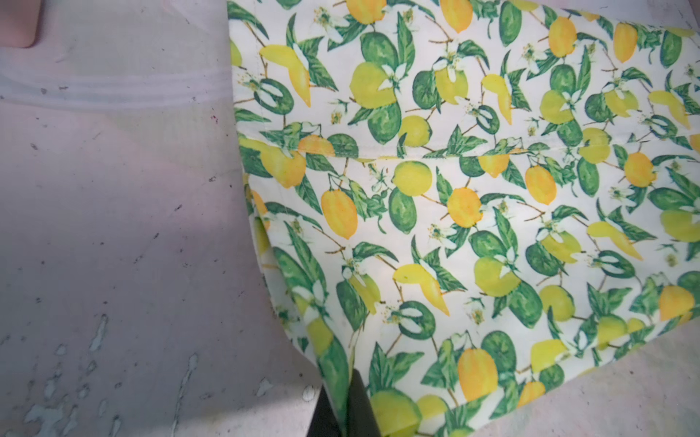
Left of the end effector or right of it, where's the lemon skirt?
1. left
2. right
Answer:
2
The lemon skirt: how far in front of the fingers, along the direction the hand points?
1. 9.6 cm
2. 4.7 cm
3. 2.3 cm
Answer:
1
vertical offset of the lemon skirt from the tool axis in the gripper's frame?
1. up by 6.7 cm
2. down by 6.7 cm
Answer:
1
